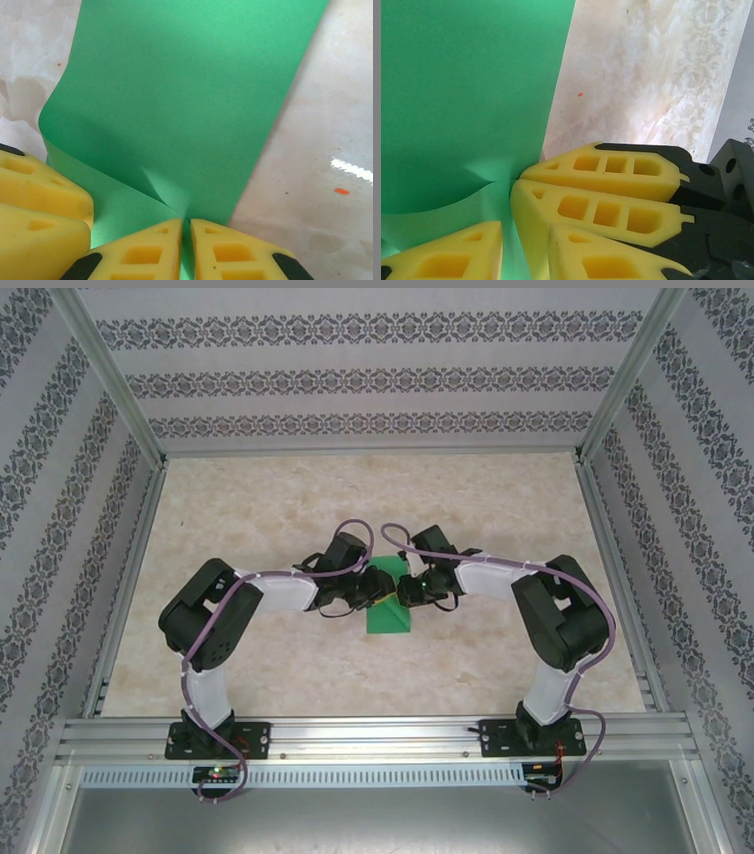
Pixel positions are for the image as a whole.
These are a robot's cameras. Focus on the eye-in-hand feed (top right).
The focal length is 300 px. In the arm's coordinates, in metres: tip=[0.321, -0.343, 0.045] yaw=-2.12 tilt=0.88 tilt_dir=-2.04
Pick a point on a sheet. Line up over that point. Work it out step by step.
Sheet: at (423, 70)
Going straight down, the gripper lands at: (470, 201)
Error right in the image ≈ -0.011 m
Error up in the image ≈ 0.050 m
Image right, in the arm's axes = (cos(yaw), sin(yaw)) = (cos(-2.12), sin(-2.12)) = (-0.522, -0.853)
Image up, in the arm's axes = (-sin(yaw), cos(yaw)) = (0.853, -0.522)
Move = error right * image right + error up * image up = -0.011 * (-0.522, -0.853) + 0.050 * (0.853, -0.522) = (0.048, -0.017) m
Target = tip + move = (0.321, -0.343) + (0.048, -0.017) = (0.369, -0.360) m
Distance to move = sqrt(0.048^2 + (-0.017)^2) = 0.051 m
Lined up before moving (within 0.02 m)? 0.051 >= 0.02, so no
